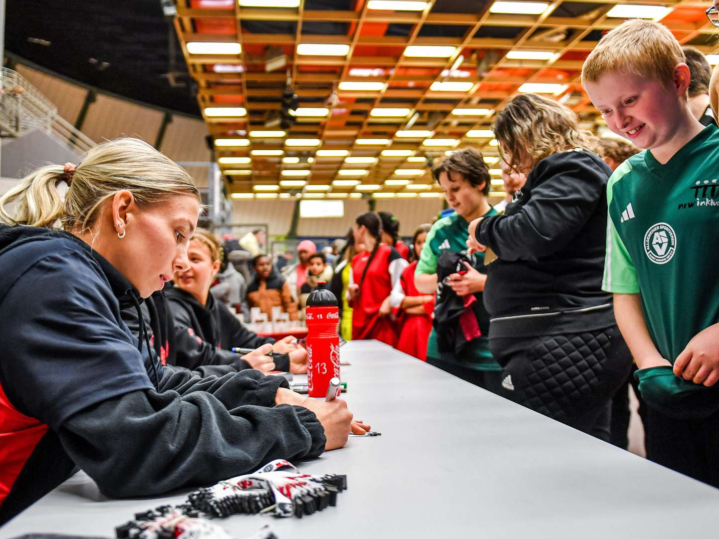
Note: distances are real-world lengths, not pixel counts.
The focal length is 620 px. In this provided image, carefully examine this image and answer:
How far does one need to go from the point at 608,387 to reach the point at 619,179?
2.10 feet

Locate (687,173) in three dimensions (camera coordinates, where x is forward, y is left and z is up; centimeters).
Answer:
(109, -59, 17)

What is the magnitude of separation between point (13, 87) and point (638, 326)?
24.6ft

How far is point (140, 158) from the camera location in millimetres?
1131

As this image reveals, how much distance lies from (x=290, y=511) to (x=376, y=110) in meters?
9.79

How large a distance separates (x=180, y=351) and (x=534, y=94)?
1.53m

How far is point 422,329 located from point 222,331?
1.06 metres

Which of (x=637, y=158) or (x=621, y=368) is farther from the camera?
(x=621, y=368)

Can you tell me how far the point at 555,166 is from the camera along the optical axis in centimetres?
167

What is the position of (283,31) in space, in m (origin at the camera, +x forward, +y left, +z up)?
(7.16, 0.86, 2.71)

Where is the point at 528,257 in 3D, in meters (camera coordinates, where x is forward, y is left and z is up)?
(1.68, -0.46, 0.03)

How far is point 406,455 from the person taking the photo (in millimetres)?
920

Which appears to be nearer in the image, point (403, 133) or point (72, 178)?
point (72, 178)

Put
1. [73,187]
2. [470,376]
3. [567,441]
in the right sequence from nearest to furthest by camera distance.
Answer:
[567,441] → [73,187] → [470,376]

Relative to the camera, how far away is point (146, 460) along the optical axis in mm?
779

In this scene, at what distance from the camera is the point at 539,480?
0.77m

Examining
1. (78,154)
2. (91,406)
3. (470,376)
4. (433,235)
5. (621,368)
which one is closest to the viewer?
(91,406)

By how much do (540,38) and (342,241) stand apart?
24.6 ft

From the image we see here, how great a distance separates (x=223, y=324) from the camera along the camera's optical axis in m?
3.16

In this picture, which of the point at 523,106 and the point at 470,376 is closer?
the point at 523,106

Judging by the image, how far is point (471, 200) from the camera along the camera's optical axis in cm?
253

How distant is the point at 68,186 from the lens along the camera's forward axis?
45.4 inches

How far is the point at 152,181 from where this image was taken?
1094mm
